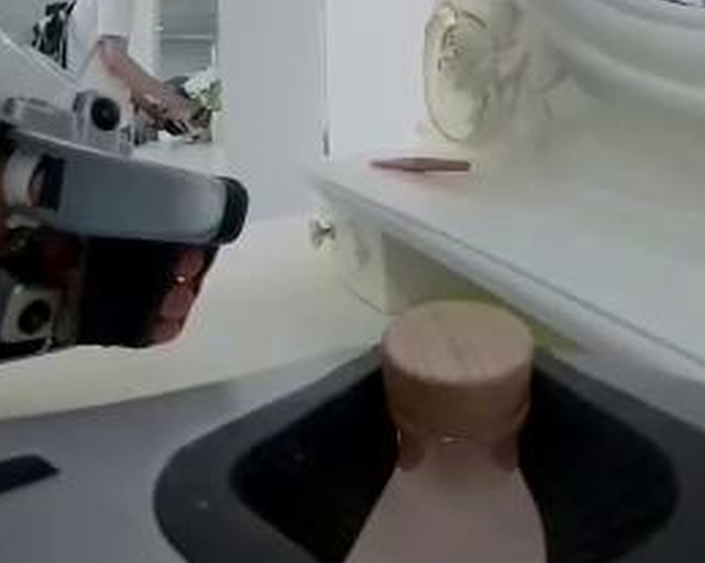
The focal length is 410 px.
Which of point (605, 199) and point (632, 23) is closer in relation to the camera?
point (632, 23)

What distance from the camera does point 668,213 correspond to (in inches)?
6.72

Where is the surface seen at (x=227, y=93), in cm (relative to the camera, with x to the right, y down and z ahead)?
(-31.0, -42.0, 90.4)

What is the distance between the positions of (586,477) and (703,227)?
15.0cm

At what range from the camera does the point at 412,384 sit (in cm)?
9.4

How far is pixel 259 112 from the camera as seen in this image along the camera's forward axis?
3.092ft

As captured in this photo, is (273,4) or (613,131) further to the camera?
(273,4)

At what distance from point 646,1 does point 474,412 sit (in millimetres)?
208

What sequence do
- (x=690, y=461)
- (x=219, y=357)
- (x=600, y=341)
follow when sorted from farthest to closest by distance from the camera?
(x=219, y=357) > (x=600, y=341) > (x=690, y=461)

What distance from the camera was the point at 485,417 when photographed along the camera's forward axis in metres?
0.09

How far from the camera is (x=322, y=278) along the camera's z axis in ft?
1.20

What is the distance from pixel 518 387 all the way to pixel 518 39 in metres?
0.26

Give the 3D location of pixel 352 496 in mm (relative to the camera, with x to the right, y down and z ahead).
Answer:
(-1, 50, 98)

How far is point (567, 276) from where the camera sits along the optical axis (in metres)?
0.14

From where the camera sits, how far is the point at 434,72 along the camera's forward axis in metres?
0.34

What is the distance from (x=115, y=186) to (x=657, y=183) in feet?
0.82

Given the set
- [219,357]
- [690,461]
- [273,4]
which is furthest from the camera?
[273,4]

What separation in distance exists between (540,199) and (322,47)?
0.90 meters

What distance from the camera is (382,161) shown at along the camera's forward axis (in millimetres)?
337

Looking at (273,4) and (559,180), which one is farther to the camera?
(273,4)

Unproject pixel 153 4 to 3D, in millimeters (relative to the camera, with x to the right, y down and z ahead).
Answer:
(-1514, -1814, 2426)

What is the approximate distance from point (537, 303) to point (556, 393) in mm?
54

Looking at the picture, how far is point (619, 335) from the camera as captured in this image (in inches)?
4.17
